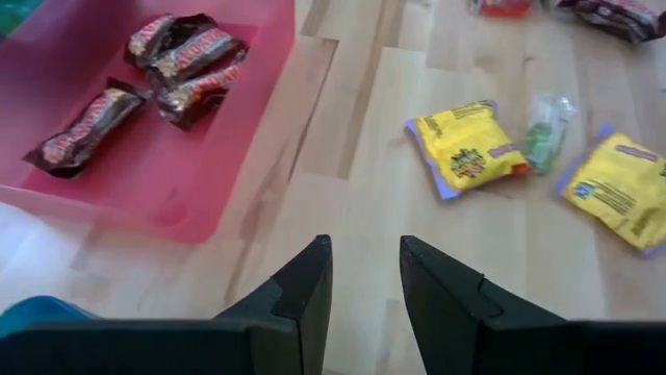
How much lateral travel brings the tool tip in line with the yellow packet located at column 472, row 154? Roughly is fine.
Right: 9 centimetres
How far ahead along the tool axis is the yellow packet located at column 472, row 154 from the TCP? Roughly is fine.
14 centimetres
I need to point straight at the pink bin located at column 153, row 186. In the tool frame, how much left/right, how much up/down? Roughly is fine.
Left: 15 centimetres, then down: 3 centimetres
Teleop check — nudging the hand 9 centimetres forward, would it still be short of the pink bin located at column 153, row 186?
Yes
